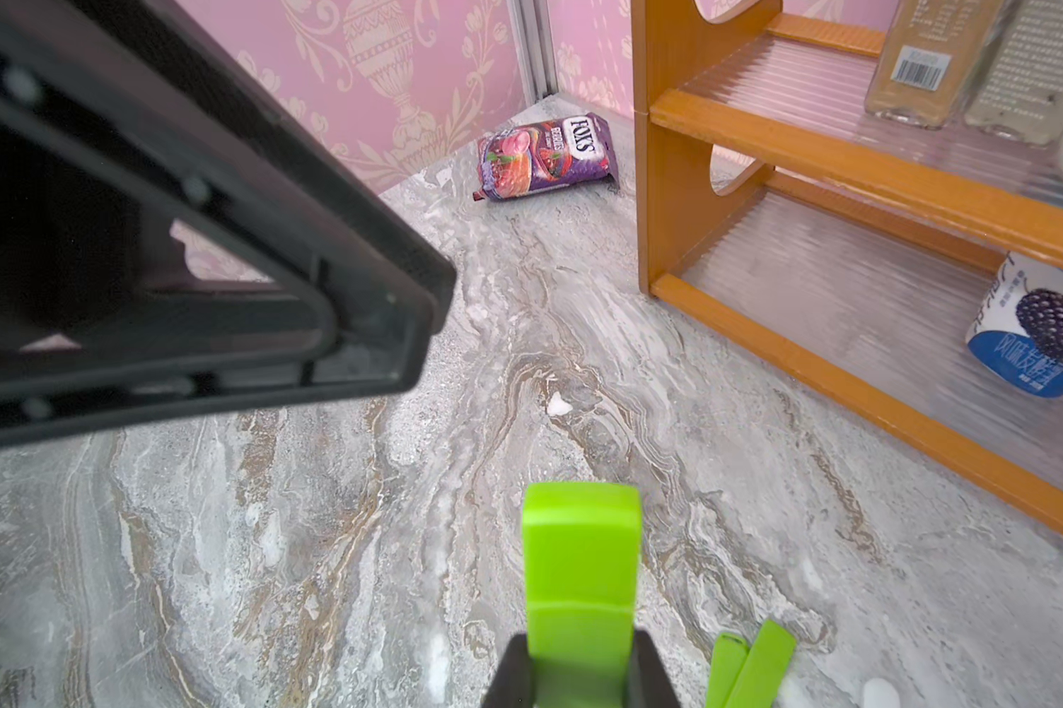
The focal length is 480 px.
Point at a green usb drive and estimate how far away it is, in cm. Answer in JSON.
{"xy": [731, 646], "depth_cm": 26.1}
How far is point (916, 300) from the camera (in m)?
0.369
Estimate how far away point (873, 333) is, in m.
0.358
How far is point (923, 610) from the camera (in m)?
0.263
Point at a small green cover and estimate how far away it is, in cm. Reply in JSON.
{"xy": [581, 519], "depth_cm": 7.0}
